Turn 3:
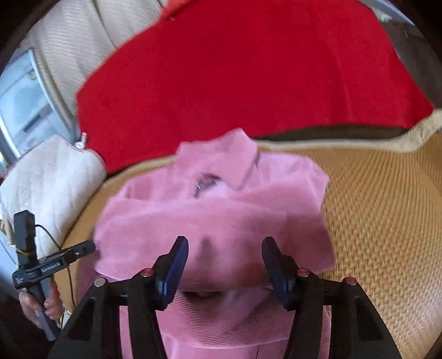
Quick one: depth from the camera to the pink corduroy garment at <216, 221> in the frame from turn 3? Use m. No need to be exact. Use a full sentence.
The pink corduroy garment at <216, 221> in the frame from turn 3 is at a depth of 0.19 m.
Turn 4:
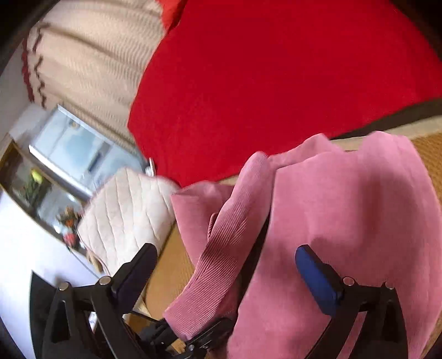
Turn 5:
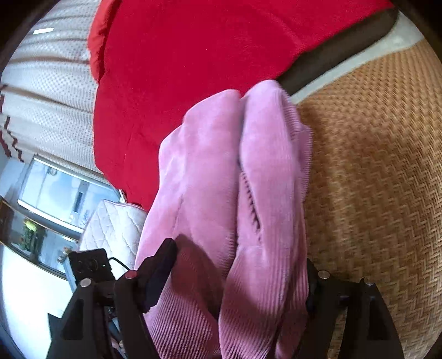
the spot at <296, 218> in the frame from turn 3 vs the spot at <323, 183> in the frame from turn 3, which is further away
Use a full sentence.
Ranking the spot at <296, 218> in the frame from turn 3 and the spot at <323, 183> in the frame from turn 3 by depth, the farther comes out as the spot at <323, 183> in the frame from turn 3.
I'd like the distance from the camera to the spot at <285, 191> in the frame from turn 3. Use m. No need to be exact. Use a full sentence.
The spot at <285, 191> in the frame from turn 3 lies at roughly 0.20 m from the camera.
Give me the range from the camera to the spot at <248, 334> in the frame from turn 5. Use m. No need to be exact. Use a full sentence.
Measured from the camera, the spot at <248, 334> in the frame from turn 5 is 0.07 m away.
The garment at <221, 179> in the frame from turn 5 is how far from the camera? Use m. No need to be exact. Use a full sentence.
The estimated depth of the garment at <221, 179> in the frame from turn 5 from the camera is 0.11 m.
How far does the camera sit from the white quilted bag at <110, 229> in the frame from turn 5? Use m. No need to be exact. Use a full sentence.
The white quilted bag at <110, 229> in the frame from turn 5 sits 0.89 m from the camera.
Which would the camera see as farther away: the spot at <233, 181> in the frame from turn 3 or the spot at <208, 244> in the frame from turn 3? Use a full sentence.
Seen from the camera, of the spot at <233, 181> in the frame from turn 3 and the spot at <208, 244> in the frame from turn 3 the further one is the spot at <233, 181> in the frame from turn 3.
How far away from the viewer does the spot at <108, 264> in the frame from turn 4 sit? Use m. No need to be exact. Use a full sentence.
The z-distance from the camera to the spot at <108, 264> in the frame from turn 4 is 0.51 m.
